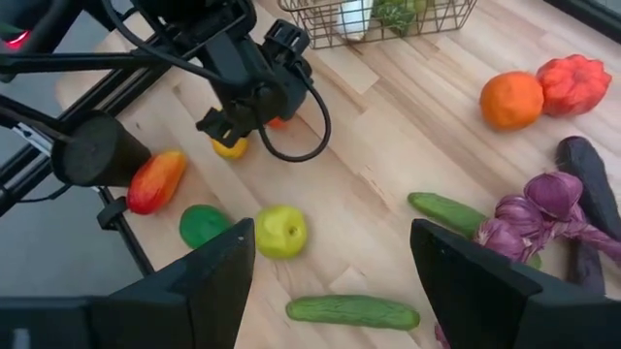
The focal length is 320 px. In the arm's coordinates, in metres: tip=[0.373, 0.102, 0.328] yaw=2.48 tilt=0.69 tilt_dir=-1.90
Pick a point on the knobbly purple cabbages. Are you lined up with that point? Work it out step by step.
Knobbly purple cabbages: at (539, 213)
Going straight down, the gripper lands at: (381, 259)
Offset right in the image ~ 0.173 m
Offset up in the image ~ 0.045 m
Image right, in the arm's axes = (cos(yaw), sin(yaw)) = (cos(2.48), sin(2.48)) = (-0.789, 0.614)
Image up, in the arm's axes = (-sin(yaw), cos(yaw)) = (-0.614, -0.789)
Move = offset right * image right + offset up * image up = 0.173 * (-0.789, 0.614) + 0.045 * (-0.614, -0.789) = (-0.164, 0.071) m
Target = tip + move = (0.373, 0.102) + (-0.164, 0.071) = (0.209, 0.173) m
Distance to move = sqrt((-0.164)**2 + 0.071**2) = 0.179 m
Lined up (within 0.02 m)? 0.179 >= 0.02, so no
